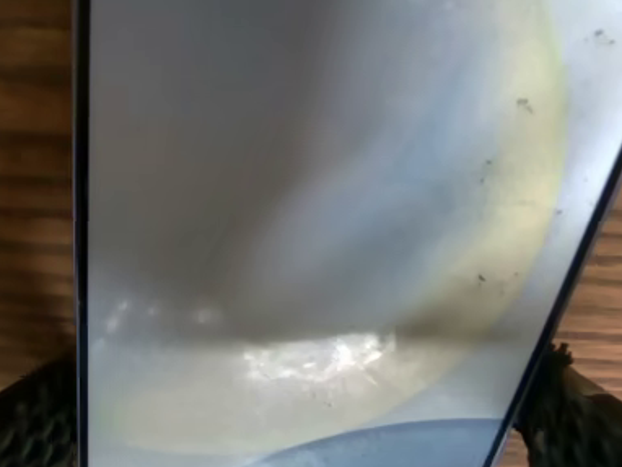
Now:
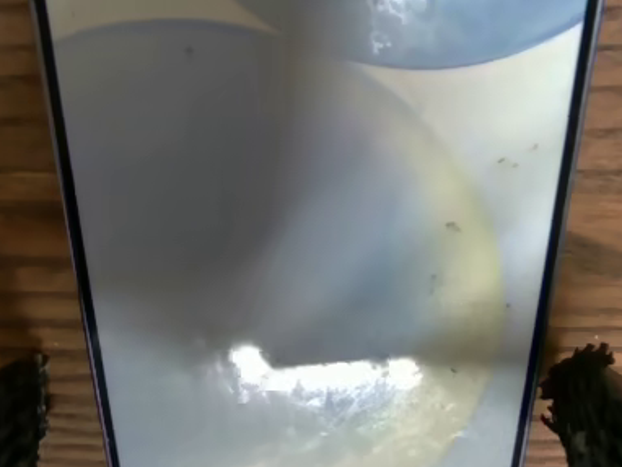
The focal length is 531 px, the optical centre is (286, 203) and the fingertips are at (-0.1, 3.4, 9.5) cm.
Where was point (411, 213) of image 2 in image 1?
[482, 82]
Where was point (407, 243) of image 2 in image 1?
[469, 121]
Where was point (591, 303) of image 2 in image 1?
out of view
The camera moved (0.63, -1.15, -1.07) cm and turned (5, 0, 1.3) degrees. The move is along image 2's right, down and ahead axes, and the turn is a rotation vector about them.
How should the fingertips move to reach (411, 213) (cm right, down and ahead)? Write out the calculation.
Same point in image 1: (482, 82)
Lens distortion: small
With the camera's turn undone = (482, 82) rotated by (-5, 0, -1.3) degrees = (477, 126)
Parallax in y = 126 - 213 = -87 px
Pixels from centre = 126 - 203 = -77 px
Depth = (focal length * move down - pixels from centre * move ahead) / parallax = (531 * (-1.15) - (-77) * (-1.07)) / (-87) = (-610.65 - 82.39) / (-87) = -693.04 / (-87) = 8.0 cm
Right of the camera = (x - centre x) * depth / focal length = (411 - 286) * 8.0 / 531 = 1.9 cm
Down from the camera = (y - centre y) * depth / focal length = (213 - 203) * 8.0 / 531 = 0.2 cm
Offset = (right, down, depth) - fingertips = (1.9, 0.2, 8.0) - (-0.1, 3.4, 9.5) = (2.0, -3.2, -1.5) cm
If I closed now, would that point be between the fingertips? no
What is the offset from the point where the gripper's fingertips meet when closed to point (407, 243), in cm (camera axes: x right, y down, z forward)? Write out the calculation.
Same point in image 1: (469, 121)
Lens distortion: small
With the camera's turn undone = (469, 121) rotated by (-5, 0, -1.3) degrees = (466, 164)
Parallax in y = 164 - 243 = -79 px
Pixels from centre = 164 - 203 = -39 px
Depth = (focal length * move down - pixels from centre * move ahead) / parallax = (531 * (-1.15) - (-39) * (-1.07)) / (-79) = (-610.65 - 41.73) / (-79) = -652.38 / (-79) = 8.3 cm
Right of the camera = (x - centre x) * depth / focal length = (407 - 286) * 8.3 / 531 = 1.9 cm
Down from the camera = (y - centre y) * depth / focal length = (243 - 203) * 8.3 / 531 = 0.6 cm
Offset = (right, down, depth) - fingertips = (1.9, 0.6, 8.3) - (-0.1, 3.4, 9.5) = (2.0, -2.8, -1.2) cm
If I closed now, would that point be between the fingertips? no
